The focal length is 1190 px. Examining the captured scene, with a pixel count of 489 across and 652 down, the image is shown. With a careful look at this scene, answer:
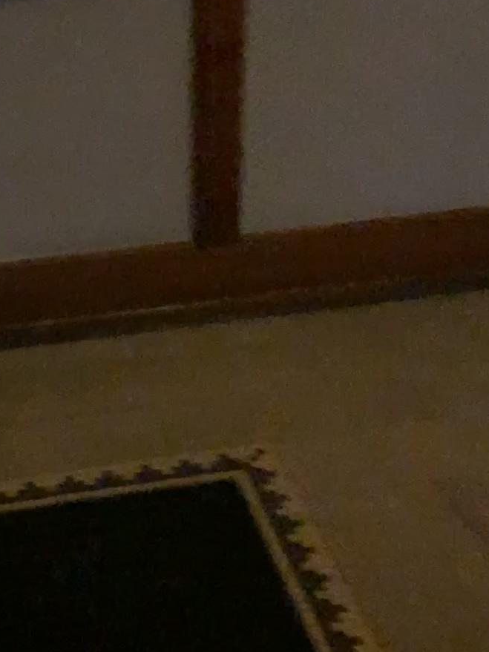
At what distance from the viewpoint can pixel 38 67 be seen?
256 centimetres

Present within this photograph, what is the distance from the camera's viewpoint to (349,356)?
9.24 ft

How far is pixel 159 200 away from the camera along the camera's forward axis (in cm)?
280

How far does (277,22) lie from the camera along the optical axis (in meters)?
2.66

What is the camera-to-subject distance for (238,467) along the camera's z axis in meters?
2.43

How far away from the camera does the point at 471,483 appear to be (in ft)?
7.89

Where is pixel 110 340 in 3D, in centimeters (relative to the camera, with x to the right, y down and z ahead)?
(-32, 3, 285)

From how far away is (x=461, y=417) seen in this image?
2.61m

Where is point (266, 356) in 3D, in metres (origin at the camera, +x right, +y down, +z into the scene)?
(0.05, 0.07, 2.81)

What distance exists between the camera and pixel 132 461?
243cm

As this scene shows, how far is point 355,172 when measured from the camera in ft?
9.52

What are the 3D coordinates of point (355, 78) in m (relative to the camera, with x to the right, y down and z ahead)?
(0.25, -0.57, 2.78)
